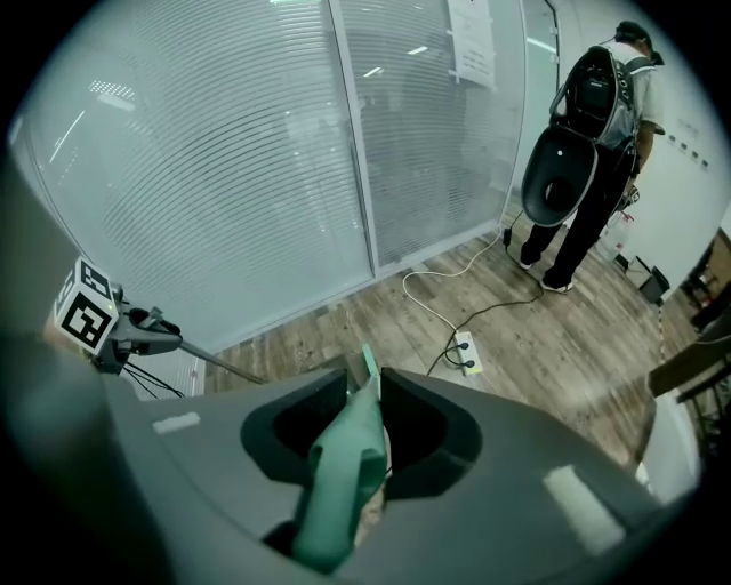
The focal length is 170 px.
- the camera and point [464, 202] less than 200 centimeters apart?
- yes
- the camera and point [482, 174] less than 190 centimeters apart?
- yes
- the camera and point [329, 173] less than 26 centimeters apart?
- no
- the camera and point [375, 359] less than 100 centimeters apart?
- yes
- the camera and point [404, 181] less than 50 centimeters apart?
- no
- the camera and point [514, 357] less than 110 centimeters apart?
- yes
